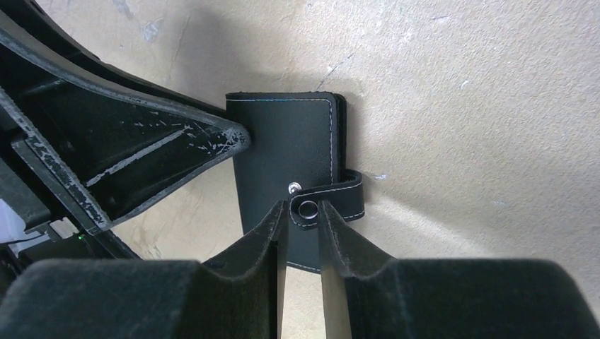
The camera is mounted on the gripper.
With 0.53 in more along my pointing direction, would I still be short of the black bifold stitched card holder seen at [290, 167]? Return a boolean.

True

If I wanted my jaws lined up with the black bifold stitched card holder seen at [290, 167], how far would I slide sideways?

0.3 in to the left

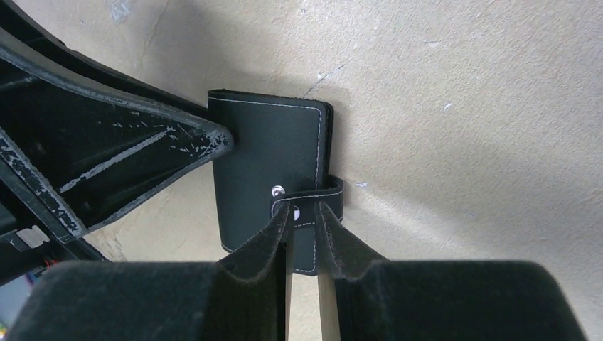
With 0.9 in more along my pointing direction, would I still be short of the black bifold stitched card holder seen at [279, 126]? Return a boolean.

True

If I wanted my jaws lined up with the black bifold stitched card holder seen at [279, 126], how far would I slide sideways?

0.5 in to the left

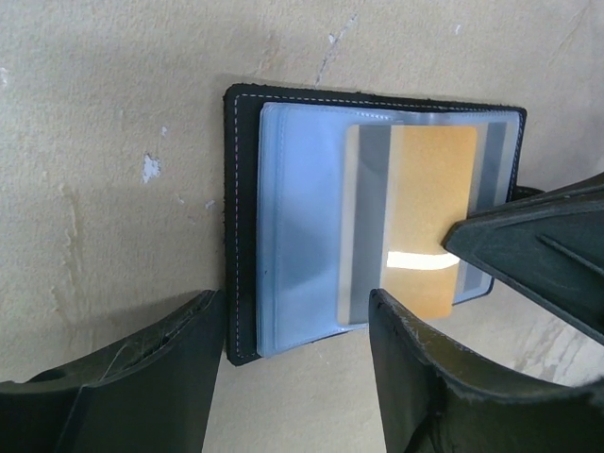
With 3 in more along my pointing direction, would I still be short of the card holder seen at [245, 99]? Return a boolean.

False

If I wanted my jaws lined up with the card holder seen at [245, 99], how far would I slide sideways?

0.6 in to the left

